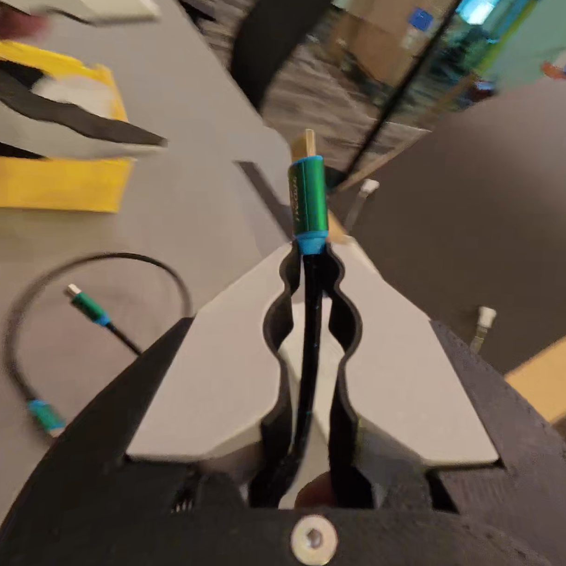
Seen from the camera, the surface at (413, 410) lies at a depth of 0.07 metres.
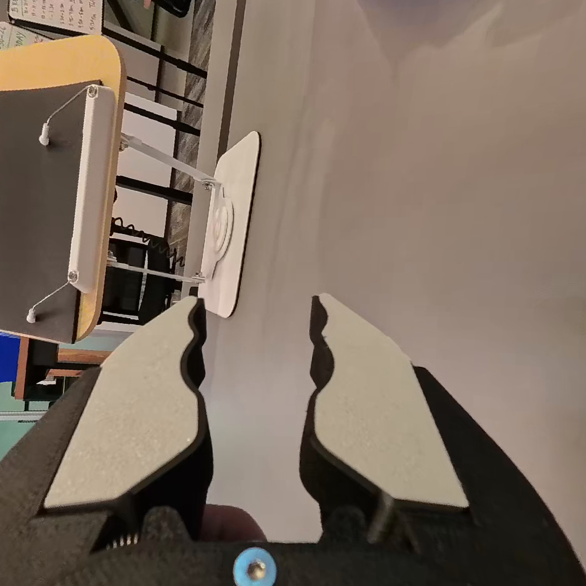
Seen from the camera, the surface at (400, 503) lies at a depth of 0.06 metres.
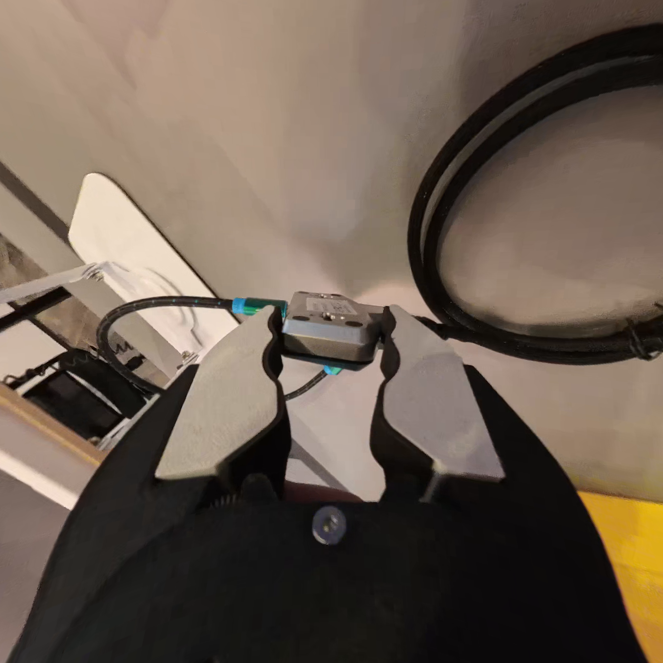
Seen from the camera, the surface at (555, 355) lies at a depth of 0.15 metres.
